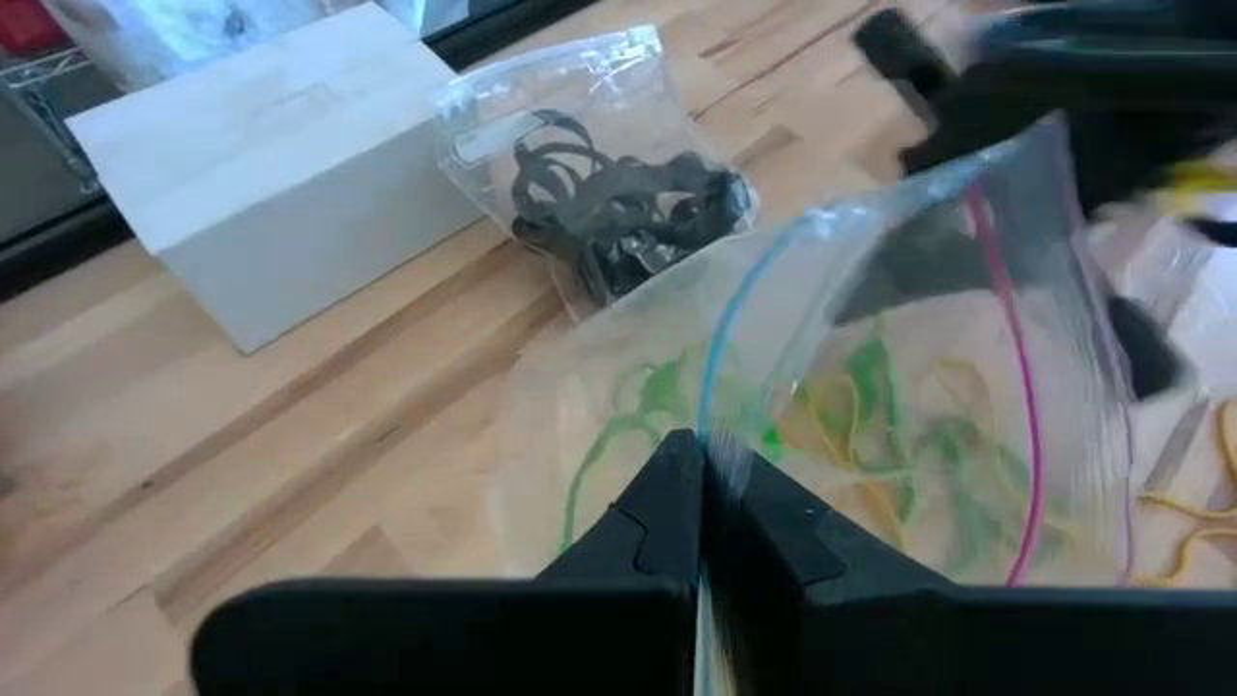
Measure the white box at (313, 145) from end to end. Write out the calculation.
Real size ≈ 15.4 cm
Edges: (145, 244), (447, 68)
Apparent size = √((447 − 145)² + (244 − 68)²) = 350 px
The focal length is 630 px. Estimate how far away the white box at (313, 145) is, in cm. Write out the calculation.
Distance from the camera = focal length × real size / apparent size = 630 × 15.4 / 350 = 27.7 cm
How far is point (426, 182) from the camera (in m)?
0.315
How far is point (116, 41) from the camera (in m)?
0.993
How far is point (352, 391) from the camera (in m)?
0.304
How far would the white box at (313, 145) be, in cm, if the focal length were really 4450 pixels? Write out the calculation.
Distance from the camera = focal length × real size / apparent size = 4450 × 15.4 / 350 = 195.8 cm
